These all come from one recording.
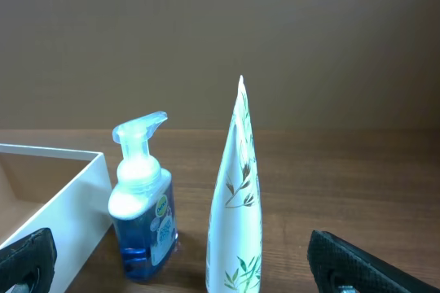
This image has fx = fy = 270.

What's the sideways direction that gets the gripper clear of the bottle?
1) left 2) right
2
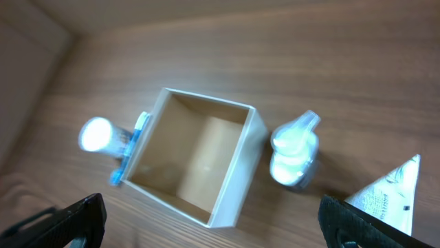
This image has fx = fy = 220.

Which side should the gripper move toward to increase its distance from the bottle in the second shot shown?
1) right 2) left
2
